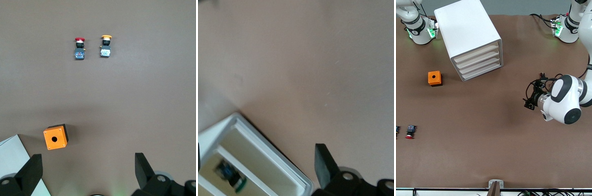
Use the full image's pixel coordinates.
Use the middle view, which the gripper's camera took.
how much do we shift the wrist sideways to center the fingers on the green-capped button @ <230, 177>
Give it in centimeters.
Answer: 8.1 cm left.
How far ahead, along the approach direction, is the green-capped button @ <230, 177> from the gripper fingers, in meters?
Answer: 0.269 m.
